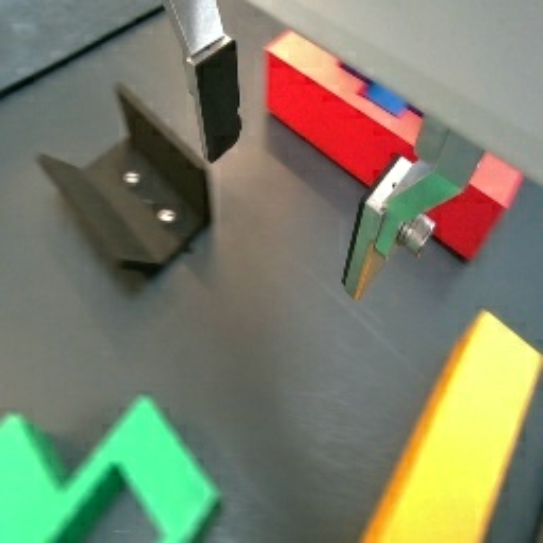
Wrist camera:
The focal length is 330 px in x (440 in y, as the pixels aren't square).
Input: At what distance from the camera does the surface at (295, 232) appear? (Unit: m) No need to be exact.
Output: approximately 0.29m
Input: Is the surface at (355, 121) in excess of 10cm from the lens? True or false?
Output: true
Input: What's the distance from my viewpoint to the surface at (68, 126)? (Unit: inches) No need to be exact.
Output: approximately 14in
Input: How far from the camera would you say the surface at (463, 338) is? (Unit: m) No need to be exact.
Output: approximately 0.23m
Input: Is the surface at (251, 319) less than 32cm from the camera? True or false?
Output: true
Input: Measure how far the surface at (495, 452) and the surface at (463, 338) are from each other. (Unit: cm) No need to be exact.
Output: approximately 7cm
